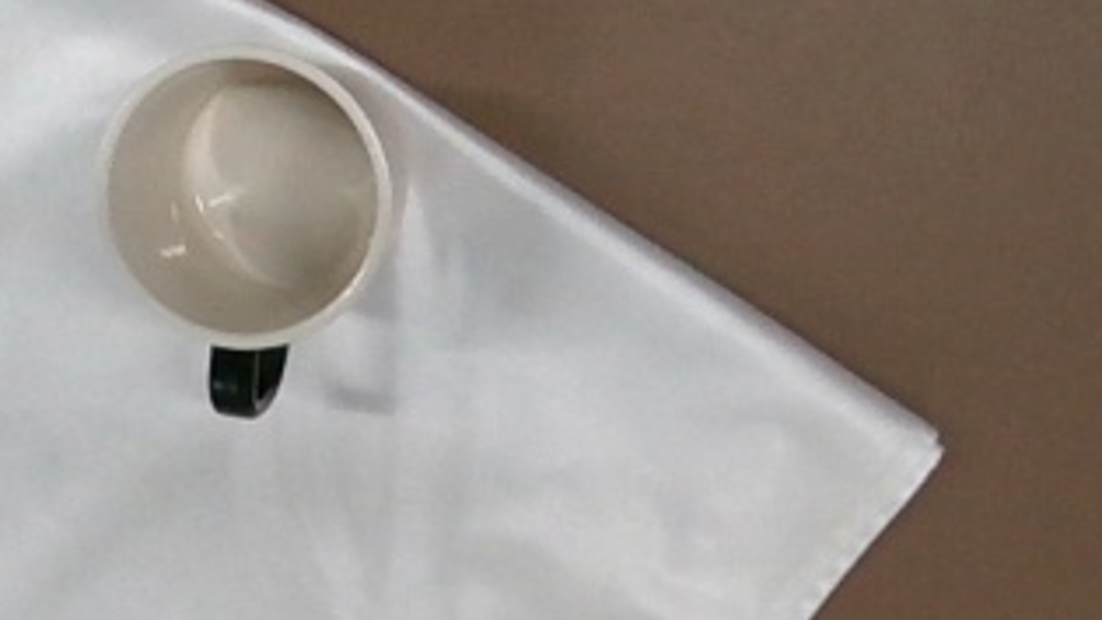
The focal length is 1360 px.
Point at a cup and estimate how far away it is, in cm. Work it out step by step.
Pixel: (246, 169)
Edges: (141, 286), (377, 135)
Span in the image = √((377 - 141)² + (286 - 135)²) = 280 px
True span ≈ 10.4 cm
Distance = focal length · true span / span in the image = 1360 · 10.4 / 280 = 50.5 cm
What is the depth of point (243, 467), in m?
0.52
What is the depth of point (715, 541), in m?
0.52
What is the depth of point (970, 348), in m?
0.51
